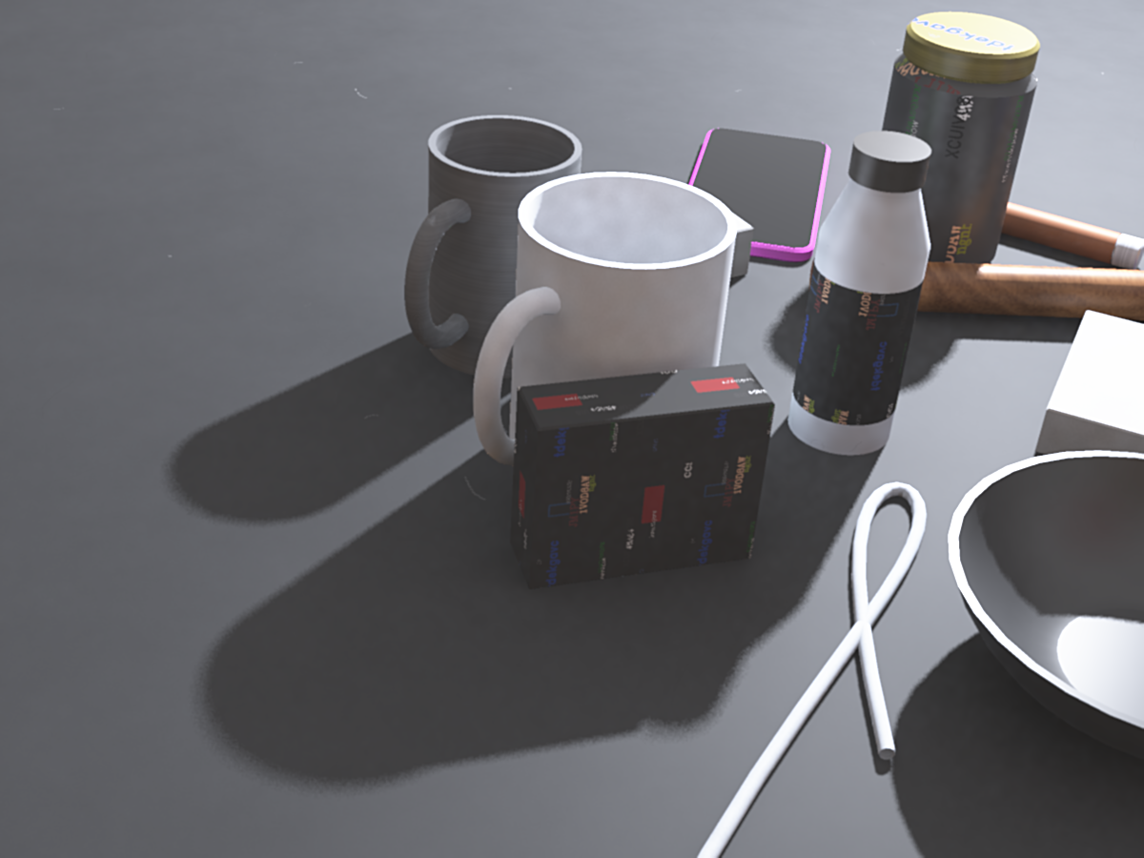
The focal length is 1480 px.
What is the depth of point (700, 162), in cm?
85.8
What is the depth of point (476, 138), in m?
0.664
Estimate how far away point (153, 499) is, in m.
0.575
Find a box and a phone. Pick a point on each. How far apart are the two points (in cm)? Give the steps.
Box: pixel (638, 473), depth ≈ 52.6 cm
Phone: pixel (766, 187), depth ≈ 83.5 cm
Offset in the image plane ≈ 17.5 cm
Depth offset = 83.5 - 52.6 = 30.9 cm
Straight-line distance = √(offset in the image plane² + depth offset²) = √(17.5² + 30.9²) = 35.5 cm
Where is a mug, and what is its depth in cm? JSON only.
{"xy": [477, 228], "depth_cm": 62.5}
